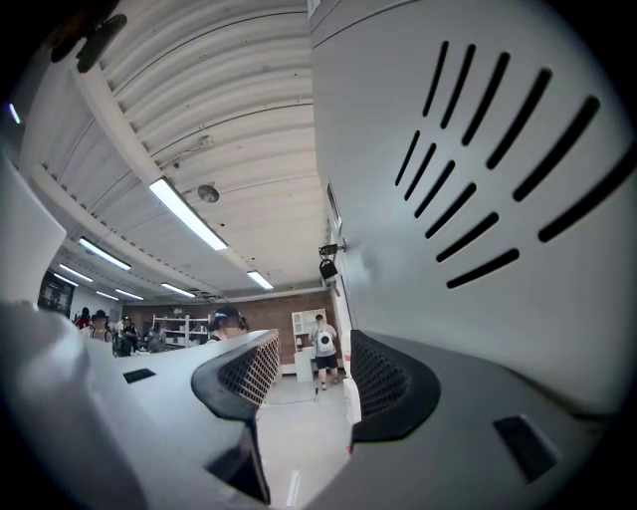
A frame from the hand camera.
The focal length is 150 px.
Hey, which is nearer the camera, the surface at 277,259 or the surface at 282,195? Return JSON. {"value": "surface at 282,195"}
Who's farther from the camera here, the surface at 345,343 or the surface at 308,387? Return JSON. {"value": "surface at 308,387"}
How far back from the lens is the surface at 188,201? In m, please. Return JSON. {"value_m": 1.5}
